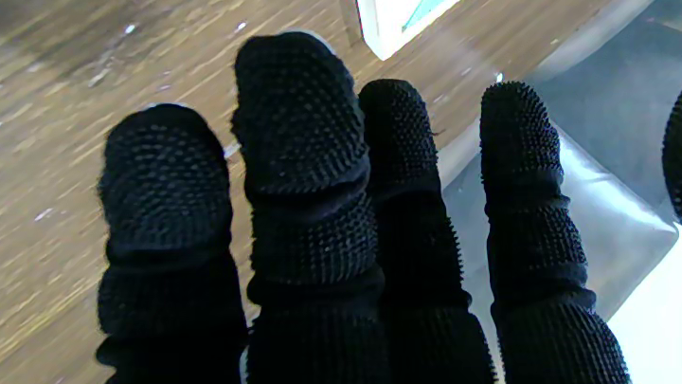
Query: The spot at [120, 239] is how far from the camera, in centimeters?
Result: Somewhere near 8.1 cm.
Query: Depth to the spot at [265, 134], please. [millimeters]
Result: It's roughly 70 mm from the lens.
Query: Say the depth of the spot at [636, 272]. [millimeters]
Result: I'd estimate 458 mm.
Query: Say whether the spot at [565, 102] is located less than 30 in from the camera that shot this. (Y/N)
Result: Y
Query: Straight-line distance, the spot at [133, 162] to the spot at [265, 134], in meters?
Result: Roughly 0.019 m in a straight line.
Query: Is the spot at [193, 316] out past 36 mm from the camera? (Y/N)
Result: Y
